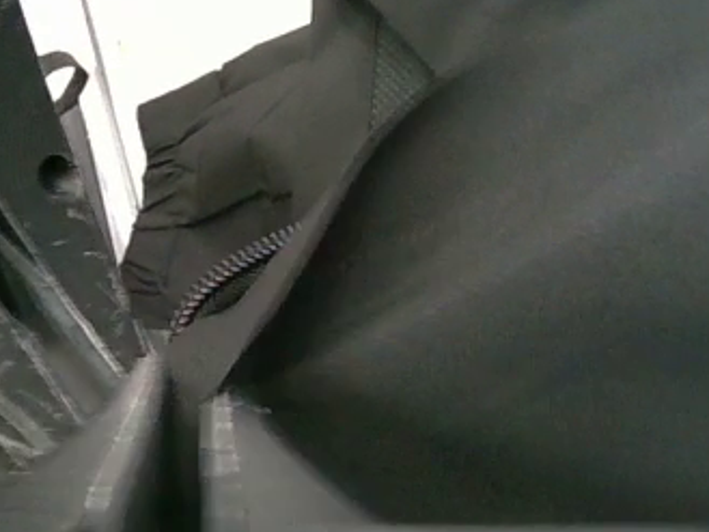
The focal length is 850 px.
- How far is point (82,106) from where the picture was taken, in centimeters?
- I'd say 49.4 centimeters.
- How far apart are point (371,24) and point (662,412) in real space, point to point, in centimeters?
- Roughly 18.5 centimeters.
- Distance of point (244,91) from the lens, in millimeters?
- Looks like 368 millimeters.
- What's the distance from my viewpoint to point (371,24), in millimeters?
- It's about 325 millimeters away.
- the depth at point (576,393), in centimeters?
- Maybe 20.3 centimeters.
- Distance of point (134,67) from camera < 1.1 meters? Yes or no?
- yes
